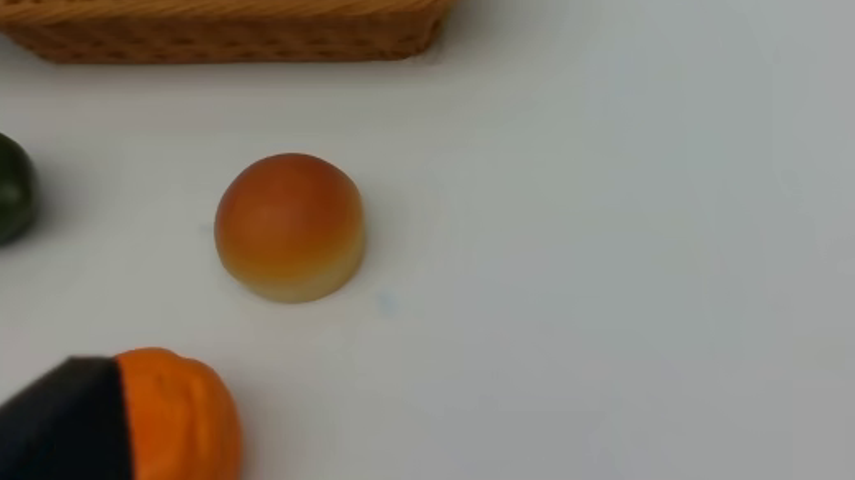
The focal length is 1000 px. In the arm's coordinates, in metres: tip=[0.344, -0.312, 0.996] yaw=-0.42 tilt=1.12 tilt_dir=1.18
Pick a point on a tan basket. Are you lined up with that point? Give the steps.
Tan basket: at (231, 36)
Going straight down, the gripper lands: below the picture
Error right in the picture ≈ -0.140 m
Error up in the picture ≈ 0.346 m
Picture right, in the arm's axes = (cos(yaw), sin(yaw)) = (cos(-0.42), sin(-0.42)) = (0.913, -0.408)
Picture up, in the arm's axes = (-sin(yaw), cos(yaw)) = (0.408, 0.913)
Move = error right · picture right + error up · picture up = -0.140 · (0.913, -0.408) + 0.346 · (0.408, 0.913) = (0.013, 0.373) m
Target = tip + move = (0.344, -0.312) + (0.013, 0.373) = (0.357, 0.061) m
Length of the move = √(0.013² + 0.373²) = 0.373 m
Lined up (within 0.02 m)? 0.373 ≥ 0.02, so no
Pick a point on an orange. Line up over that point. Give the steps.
Orange: at (173, 441)
Going straight down, the gripper lands: below the picture
Error right in the picture ≈ -0.114 m
Error up in the picture ≈ 0.098 m
Picture right, in the arm's axes = (cos(yaw), sin(yaw)) = (cos(-0.42), sin(-0.42)) = (0.913, -0.408)
Picture up, in the arm's axes = (-sin(yaw), cos(yaw)) = (0.408, 0.913)
Move = error right · picture right + error up · picture up = -0.114 · (0.913, -0.408) + 0.098 · (0.408, 0.913) = (-0.064, 0.136) m
Target = tip + move = (0.344, -0.312) + (-0.064, 0.136) = (0.280, -0.176) m
Length of the move = √((-0.064)² + 0.136²) = 0.150 m
Lined up before the move (within 0.02 m)? 0.150 ≥ 0.02, so no
